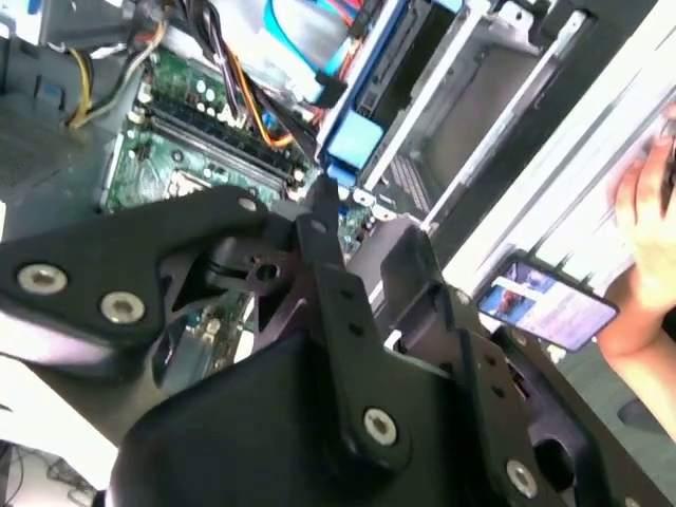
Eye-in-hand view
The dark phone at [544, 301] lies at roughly 0.470 m from the camera.
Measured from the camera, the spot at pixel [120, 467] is 0.052 m away.
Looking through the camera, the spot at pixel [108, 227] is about 0.078 m away.
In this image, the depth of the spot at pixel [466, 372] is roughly 0.086 m.
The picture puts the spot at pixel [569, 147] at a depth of 0.393 m.
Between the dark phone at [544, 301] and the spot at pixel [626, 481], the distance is 0.427 m.
